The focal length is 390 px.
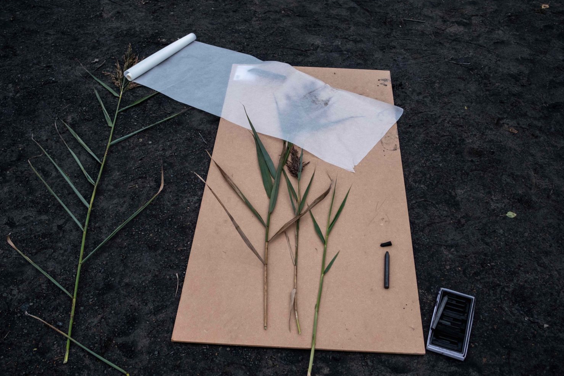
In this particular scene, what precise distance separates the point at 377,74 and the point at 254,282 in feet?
4.29

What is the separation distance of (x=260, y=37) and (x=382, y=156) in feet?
3.51

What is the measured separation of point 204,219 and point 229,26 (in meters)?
1.35

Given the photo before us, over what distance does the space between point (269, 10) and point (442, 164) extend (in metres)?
1.46

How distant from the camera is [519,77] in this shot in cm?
207

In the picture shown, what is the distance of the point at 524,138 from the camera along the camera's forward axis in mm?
1810

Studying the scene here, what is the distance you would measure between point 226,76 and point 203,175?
640mm

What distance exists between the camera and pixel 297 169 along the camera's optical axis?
1.62m

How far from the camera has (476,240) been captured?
1.49 m

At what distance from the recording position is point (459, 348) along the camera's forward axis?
48.7 inches

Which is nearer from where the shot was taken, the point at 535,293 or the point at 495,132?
the point at 535,293

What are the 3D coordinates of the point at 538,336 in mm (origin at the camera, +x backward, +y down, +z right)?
(-1278, 492, 847)

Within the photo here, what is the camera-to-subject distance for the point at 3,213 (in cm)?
153

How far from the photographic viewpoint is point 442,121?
6.09ft

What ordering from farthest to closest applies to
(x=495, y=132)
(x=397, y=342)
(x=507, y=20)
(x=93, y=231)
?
(x=507, y=20) > (x=495, y=132) > (x=93, y=231) > (x=397, y=342)

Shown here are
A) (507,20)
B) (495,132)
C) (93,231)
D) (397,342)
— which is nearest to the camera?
(397,342)

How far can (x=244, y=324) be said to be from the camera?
1285 mm

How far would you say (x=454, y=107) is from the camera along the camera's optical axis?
6.30 ft

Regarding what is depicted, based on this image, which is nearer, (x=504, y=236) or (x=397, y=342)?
(x=397, y=342)

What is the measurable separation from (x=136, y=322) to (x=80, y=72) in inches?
55.3

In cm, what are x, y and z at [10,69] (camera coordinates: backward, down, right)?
(-203, -62, -142)

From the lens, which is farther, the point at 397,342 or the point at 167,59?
the point at 167,59

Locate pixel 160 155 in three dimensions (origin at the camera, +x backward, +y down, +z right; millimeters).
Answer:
(-1706, -142, -535)
